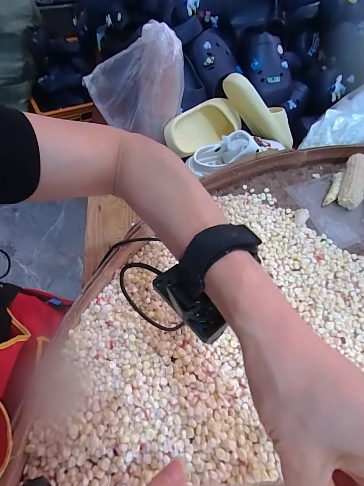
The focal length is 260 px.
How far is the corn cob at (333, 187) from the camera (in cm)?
52.8
